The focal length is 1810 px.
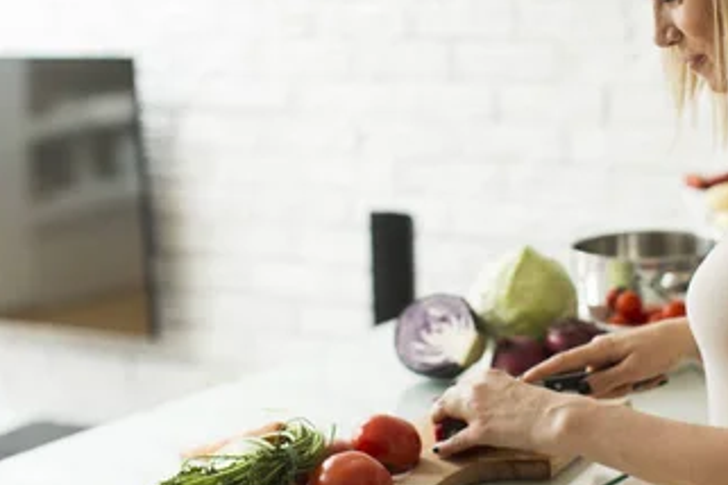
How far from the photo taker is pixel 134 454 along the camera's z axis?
2.04 m

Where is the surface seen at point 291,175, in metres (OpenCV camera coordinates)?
(-0.17, -0.15, 4.20)

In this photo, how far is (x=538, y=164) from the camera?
12.5ft

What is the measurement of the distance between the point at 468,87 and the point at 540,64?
188mm

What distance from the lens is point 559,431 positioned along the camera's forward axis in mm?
1704

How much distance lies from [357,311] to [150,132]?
69 cm

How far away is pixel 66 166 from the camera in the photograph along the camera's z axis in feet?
14.5

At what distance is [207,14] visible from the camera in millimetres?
4245

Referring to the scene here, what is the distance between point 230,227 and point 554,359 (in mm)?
2355

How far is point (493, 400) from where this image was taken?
1794 millimetres

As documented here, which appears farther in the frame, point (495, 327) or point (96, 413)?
point (96, 413)

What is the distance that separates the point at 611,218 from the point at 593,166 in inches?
4.5

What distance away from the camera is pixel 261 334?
4334mm

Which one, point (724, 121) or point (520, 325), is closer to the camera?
point (724, 121)

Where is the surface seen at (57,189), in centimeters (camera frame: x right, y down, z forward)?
(-74, -13, 446)

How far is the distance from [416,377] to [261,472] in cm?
61

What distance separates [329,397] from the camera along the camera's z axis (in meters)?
2.25

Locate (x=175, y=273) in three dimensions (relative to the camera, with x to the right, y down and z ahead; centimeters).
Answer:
(-46, 7, 444)

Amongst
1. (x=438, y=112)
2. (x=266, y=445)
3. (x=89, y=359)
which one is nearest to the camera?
(x=266, y=445)

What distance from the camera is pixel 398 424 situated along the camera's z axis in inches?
72.9

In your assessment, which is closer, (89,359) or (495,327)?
(495,327)

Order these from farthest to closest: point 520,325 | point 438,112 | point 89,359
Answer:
point 89,359
point 438,112
point 520,325

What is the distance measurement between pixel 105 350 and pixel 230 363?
397 mm
